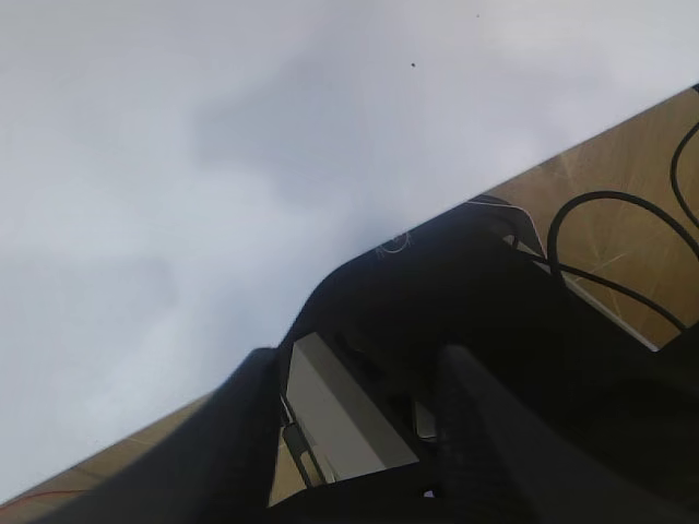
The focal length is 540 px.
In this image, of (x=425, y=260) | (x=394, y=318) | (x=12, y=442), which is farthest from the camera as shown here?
(x=425, y=260)

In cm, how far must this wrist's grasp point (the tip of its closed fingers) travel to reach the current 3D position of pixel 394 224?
13.3

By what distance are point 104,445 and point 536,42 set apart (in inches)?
10.40

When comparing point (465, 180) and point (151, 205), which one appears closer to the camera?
point (151, 205)

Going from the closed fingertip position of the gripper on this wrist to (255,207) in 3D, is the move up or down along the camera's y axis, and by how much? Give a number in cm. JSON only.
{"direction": "up", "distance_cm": 4.8}

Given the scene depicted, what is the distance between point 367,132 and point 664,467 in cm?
29.1

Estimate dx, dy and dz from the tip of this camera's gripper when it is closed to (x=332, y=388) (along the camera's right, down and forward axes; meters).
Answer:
(-0.022, 0.133, 0.498)

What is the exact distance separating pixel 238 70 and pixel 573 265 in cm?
92.9

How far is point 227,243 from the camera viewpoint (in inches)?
9.05

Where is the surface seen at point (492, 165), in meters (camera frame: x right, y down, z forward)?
(0.067, -0.038, 0.255)

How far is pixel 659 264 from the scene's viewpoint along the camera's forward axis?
1.075 meters

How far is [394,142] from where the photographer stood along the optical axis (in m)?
0.246

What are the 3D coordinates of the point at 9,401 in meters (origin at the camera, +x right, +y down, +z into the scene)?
(-0.134, 0.061, 0.213)

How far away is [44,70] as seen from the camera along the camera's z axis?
0.707ft

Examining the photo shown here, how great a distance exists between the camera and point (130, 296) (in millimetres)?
222

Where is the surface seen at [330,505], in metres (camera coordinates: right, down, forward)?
(-0.009, 0.118, 0.245)

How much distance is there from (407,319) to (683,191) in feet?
2.588

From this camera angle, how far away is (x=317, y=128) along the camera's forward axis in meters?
0.239

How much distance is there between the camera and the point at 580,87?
26.7 cm

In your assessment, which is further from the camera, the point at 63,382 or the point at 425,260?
the point at 425,260

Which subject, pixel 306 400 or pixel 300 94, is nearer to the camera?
pixel 300 94

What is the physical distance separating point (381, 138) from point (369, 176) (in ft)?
0.061

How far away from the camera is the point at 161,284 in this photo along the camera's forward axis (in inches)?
8.83

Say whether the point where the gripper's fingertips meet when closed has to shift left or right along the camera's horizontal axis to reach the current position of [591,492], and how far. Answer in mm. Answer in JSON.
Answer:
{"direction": "right", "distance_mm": 27}

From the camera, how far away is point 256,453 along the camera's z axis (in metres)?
0.094

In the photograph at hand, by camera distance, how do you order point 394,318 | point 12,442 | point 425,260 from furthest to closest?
point 425,260 → point 394,318 → point 12,442

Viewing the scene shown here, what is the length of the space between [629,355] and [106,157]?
42.3cm
